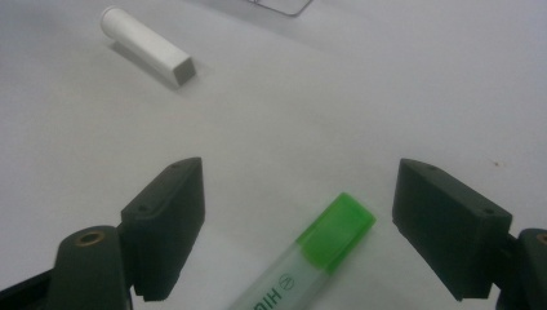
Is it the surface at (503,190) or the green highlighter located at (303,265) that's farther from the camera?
the surface at (503,190)
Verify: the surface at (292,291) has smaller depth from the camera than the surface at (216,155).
yes
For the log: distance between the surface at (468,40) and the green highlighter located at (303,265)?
23.0 centimeters
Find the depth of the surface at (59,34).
24.8 centimeters
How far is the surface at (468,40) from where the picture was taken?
23.1 centimeters
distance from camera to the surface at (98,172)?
18.0 centimeters
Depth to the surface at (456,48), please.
22.7 centimeters
